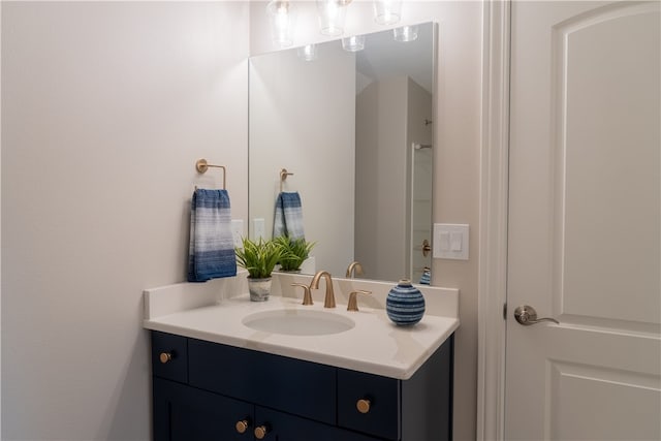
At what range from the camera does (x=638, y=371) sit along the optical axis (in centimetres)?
128

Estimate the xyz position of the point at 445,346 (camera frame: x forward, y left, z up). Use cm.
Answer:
(144, -38, -42)

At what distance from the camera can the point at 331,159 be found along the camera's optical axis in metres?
1.81

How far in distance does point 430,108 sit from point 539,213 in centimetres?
51

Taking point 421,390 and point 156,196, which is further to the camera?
point 156,196

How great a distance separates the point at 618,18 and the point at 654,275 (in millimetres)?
766

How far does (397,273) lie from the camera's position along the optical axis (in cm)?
162

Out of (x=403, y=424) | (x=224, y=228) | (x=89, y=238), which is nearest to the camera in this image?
(x=403, y=424)

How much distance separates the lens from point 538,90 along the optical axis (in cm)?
140

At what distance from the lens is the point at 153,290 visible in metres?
1.48

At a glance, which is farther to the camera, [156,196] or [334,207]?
[334,207]

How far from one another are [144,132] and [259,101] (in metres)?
0.61

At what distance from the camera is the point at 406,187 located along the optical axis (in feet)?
5.27

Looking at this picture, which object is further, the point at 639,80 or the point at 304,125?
the point at 304,125

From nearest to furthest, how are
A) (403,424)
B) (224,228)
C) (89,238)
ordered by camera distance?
1. (403,424)
2. (89,238)
3. (224,228)

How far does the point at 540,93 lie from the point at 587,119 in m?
0.16

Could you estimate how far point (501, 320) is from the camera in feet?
4.73

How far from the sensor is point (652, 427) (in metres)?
1.27

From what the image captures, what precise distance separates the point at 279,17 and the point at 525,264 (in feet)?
4.44

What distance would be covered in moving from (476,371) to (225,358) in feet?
2.76

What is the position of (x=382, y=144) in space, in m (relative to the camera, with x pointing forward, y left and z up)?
(1.67, -0.20, 0.29)

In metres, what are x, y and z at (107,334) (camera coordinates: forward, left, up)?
(1.37, 0.70, -0.36)

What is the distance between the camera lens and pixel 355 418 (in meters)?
1.12
